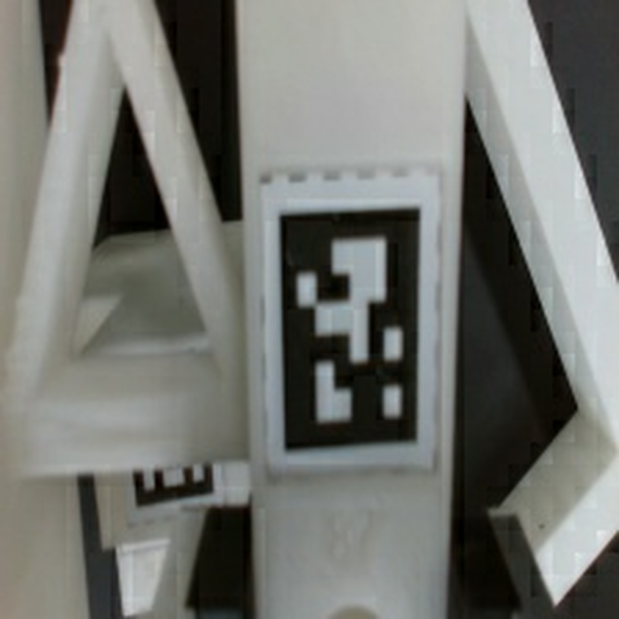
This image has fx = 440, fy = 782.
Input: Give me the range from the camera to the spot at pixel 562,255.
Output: 19.0 centimeters
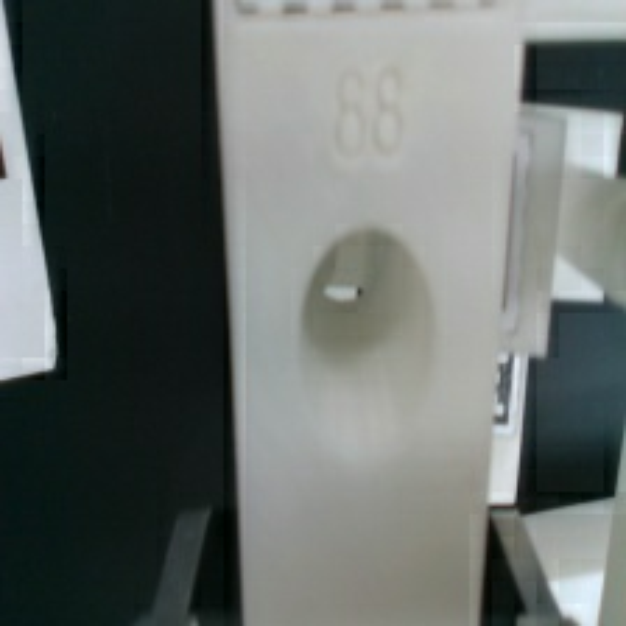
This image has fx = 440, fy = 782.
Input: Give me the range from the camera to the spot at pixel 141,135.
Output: 19.2 centimeters
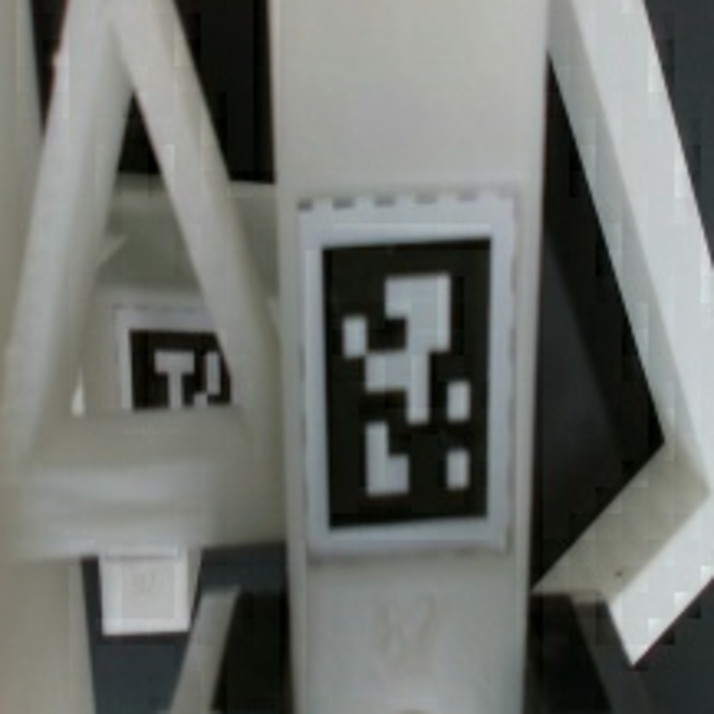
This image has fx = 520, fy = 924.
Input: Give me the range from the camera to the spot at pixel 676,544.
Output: 19.4 centimeters
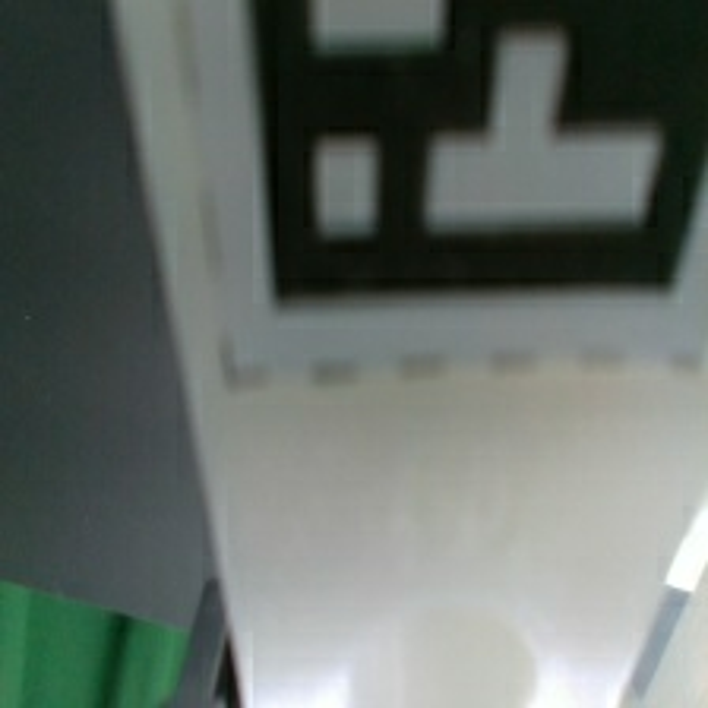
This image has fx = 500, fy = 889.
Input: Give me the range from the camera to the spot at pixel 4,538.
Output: 29.8 centimeters
